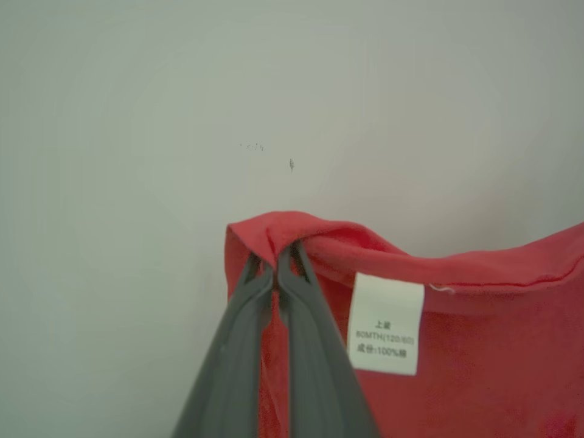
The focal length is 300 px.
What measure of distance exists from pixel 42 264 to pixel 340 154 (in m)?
0.308

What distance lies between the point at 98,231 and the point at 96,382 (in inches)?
5.64

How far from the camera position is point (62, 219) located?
0.644ft

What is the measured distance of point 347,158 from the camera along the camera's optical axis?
1.201ft

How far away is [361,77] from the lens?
0.361 m

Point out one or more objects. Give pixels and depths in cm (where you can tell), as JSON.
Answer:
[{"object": "white rectangular label", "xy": [385, 322]}, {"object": "garment", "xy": [489, 340]}, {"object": "plain pale wall", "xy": [63, 152], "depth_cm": 18.4}]

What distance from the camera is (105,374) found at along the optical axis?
0.813 ft

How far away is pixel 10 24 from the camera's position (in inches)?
5.96

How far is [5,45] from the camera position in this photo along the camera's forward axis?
154 mm

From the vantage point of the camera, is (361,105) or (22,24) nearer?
(22,24)

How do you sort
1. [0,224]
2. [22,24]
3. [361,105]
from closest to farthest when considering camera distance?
[22,24]
[0,224]
[361,105]

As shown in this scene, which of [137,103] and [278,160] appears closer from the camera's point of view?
[137,103]

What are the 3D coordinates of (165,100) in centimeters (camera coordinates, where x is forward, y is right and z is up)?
(19.9, -8.9, 8.3)

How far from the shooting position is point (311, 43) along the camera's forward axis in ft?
1.037

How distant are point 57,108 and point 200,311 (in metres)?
0.192

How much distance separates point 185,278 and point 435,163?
0.387m

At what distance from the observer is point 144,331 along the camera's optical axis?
249 millimetres

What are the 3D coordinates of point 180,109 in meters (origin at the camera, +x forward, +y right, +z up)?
(0.204, -0.080, 0.079)
